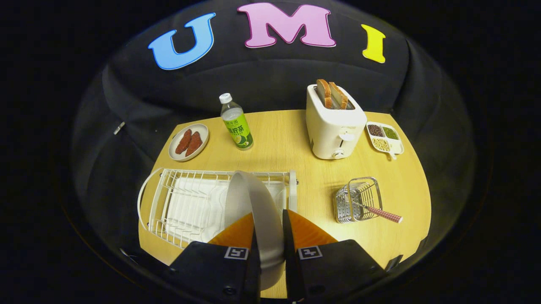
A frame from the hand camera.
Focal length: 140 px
the bottle located at 236,122 width estimate: 5.9cm.
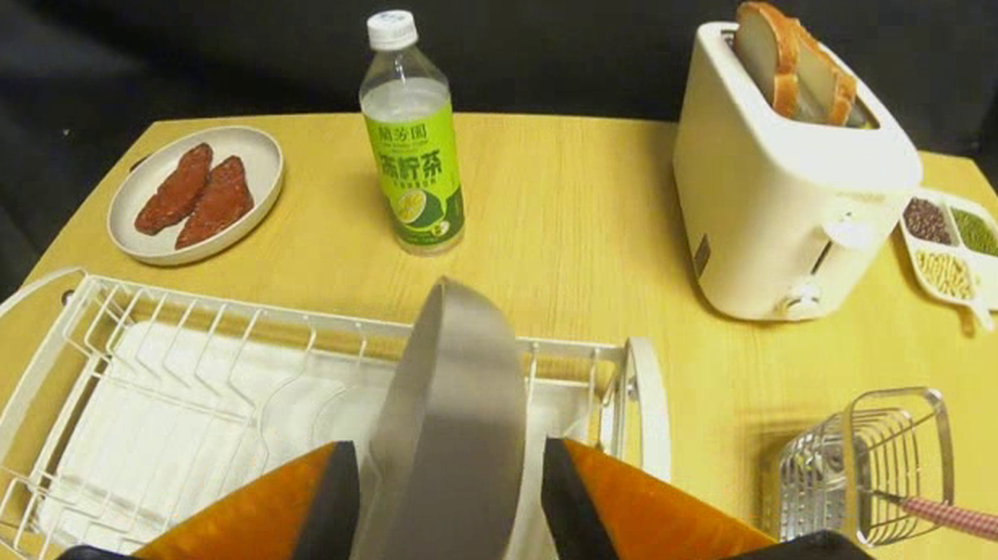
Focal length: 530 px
the green-labelled bottle located at 410,140 width estimate: 5.6cm.
